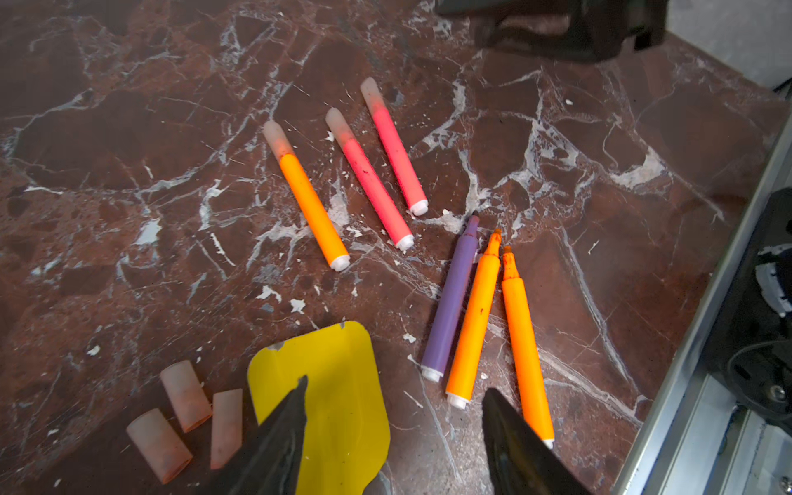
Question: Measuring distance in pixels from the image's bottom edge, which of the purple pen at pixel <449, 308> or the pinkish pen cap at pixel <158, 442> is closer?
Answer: the pinkish pen cap

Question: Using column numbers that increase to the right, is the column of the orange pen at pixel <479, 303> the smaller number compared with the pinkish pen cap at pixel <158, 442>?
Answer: no

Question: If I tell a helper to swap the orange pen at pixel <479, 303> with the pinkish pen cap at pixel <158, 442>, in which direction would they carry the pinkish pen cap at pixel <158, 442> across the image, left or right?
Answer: right

